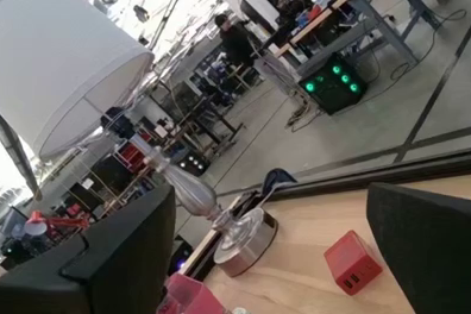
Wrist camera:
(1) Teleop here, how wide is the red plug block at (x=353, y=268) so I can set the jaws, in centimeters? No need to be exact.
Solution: 4
